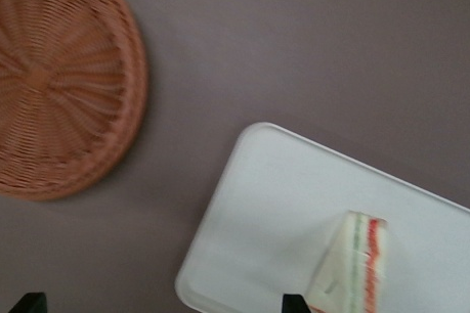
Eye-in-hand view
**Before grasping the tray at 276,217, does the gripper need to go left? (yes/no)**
No.

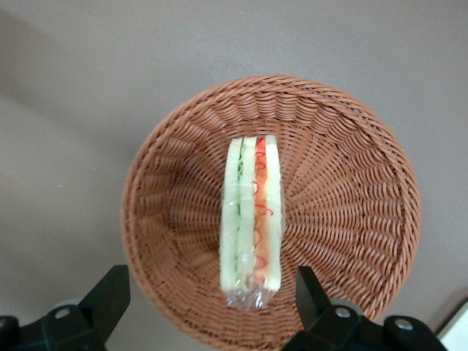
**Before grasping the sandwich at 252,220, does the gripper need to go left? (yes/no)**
No.

